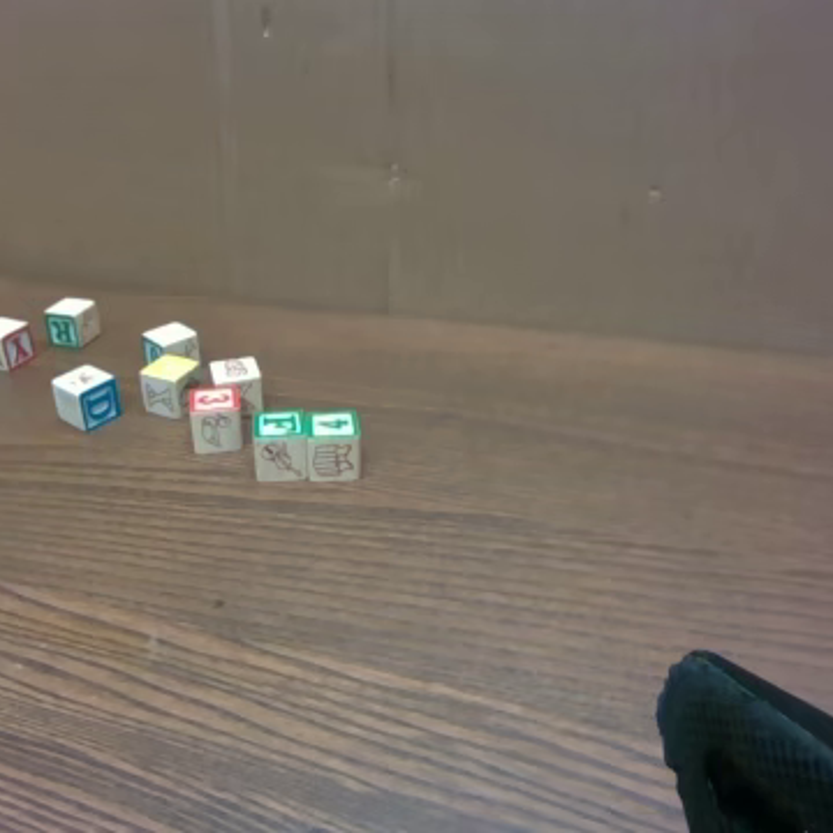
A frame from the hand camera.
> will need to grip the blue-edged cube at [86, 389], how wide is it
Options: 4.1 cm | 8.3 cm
4.1 cm
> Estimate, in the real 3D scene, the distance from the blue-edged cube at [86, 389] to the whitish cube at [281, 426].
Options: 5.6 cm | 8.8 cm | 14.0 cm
14.0 cm
